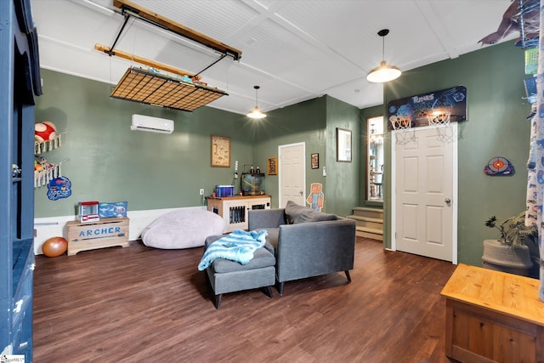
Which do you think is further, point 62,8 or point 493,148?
point 493,148

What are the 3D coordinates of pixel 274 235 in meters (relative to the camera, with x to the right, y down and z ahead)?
(0.04, 0.73, 3.16)

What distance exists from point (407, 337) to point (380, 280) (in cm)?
110

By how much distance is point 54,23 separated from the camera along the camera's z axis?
2.76m

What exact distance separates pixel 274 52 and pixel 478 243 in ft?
13.0

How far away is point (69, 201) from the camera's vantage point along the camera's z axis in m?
4.11

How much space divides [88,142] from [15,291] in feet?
14.0

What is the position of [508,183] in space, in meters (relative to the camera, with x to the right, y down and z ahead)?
(3.10, 0.02, 3.07)

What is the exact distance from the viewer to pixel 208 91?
3.47 m

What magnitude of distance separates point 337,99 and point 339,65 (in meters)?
1.64

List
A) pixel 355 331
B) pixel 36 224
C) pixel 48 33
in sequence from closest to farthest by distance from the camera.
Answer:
pixel 355 331 < pixel 48 33 < pixel 36 224

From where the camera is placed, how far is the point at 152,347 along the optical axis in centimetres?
177

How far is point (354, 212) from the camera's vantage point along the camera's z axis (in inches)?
230

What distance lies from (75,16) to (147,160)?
2.73 m

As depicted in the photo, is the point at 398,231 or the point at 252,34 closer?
the point at 252,34

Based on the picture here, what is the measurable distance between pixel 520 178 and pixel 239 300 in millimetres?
3760

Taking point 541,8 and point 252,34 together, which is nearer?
point 541,8

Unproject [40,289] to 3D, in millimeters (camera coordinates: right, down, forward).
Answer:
(-2575, 1200, 2611)

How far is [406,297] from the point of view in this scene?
2510 mm

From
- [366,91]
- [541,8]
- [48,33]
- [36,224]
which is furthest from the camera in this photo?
[366,91]

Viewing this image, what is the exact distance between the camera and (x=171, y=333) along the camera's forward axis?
1932 millimetres

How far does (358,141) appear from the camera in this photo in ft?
19.8

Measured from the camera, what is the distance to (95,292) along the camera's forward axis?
2.60m
